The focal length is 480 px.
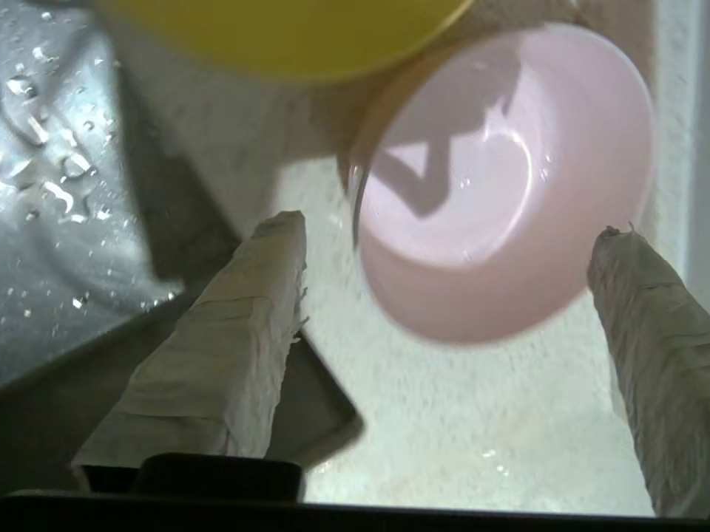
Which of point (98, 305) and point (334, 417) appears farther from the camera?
point (98, 305)

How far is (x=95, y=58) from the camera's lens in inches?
13.90

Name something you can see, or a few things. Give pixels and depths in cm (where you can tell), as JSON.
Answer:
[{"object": "sink", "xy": [3, 185], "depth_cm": 37.0}, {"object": "pink bowl", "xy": [499, 185]}, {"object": "counter", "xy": [447, 414]}]

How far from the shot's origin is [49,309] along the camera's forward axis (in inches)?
16.46

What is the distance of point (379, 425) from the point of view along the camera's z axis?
273 millimetres

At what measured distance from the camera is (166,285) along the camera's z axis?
0.429 meters

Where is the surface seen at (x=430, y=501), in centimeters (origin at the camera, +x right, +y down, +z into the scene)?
(5.1, 16.0, 31.8)

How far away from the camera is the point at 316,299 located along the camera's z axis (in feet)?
0.759

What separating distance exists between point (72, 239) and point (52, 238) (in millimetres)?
13

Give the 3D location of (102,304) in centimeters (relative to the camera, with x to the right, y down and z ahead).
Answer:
(-21.3, 3.2, 42.7)

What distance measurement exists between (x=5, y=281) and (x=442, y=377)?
35.0 cm

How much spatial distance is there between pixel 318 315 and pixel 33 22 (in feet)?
0.937

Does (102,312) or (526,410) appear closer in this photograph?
(526,410)

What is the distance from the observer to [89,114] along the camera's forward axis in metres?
0.367

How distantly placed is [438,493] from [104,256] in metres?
0.323

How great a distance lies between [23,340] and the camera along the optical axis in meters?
0.422

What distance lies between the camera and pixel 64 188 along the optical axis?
1.256ft
